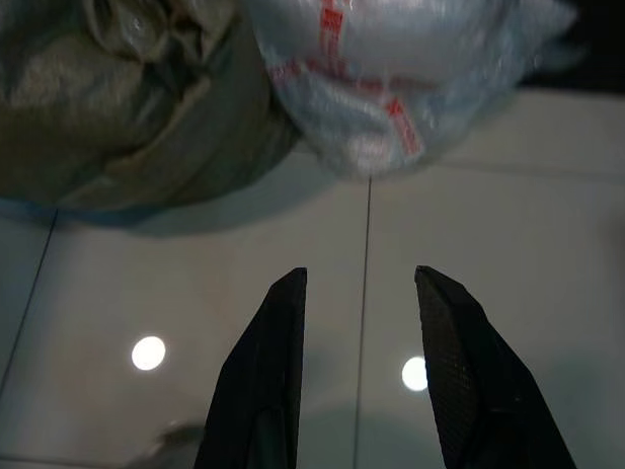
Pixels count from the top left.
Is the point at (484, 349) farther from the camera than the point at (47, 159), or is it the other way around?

point at (47, 159)

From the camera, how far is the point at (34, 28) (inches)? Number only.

17

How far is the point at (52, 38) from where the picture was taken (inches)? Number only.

17

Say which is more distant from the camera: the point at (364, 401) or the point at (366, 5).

point at (364, 401)

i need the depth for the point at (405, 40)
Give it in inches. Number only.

23

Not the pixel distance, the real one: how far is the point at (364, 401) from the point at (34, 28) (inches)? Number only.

25

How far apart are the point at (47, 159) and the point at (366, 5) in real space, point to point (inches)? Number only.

18

